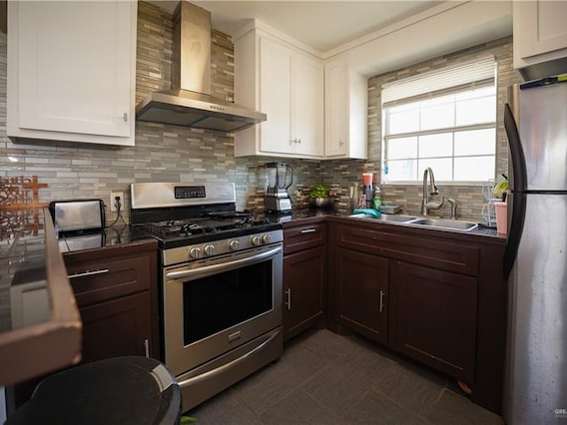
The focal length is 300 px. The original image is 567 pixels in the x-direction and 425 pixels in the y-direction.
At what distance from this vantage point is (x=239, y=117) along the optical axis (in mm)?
2002

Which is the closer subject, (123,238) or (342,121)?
(123,238)

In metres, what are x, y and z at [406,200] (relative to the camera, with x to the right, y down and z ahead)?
(1.05, -0.11, 2.52)

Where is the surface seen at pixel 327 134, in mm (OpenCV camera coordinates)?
(409, -717, 2735)

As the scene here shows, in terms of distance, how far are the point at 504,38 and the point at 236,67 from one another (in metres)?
1.94

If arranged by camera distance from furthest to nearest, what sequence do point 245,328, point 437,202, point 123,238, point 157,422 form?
point 437,202, point 245,328, point 123,238, point 157,422

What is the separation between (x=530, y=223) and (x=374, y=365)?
4.20ft

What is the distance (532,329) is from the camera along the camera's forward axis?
52.2 inches

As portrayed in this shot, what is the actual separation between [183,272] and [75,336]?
1234 millimetres

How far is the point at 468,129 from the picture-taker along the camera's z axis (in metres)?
2.22

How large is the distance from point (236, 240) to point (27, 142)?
124 centimetres

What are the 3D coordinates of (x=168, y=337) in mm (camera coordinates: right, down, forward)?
(-572, 624, 1514)

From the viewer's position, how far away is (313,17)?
2.15 m

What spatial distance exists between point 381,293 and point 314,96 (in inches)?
69.8

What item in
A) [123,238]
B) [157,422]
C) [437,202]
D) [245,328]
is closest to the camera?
[157,422]

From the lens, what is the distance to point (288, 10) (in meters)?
2.08

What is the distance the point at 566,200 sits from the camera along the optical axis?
1210 mm

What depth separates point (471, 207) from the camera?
7.07 ft

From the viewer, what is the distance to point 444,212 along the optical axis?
2.28m

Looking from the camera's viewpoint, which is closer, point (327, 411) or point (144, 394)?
point (144, 394)

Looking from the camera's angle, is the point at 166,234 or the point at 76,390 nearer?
the point at 76,390

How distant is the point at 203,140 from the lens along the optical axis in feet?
7.65

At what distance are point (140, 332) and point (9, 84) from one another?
4.29 ft
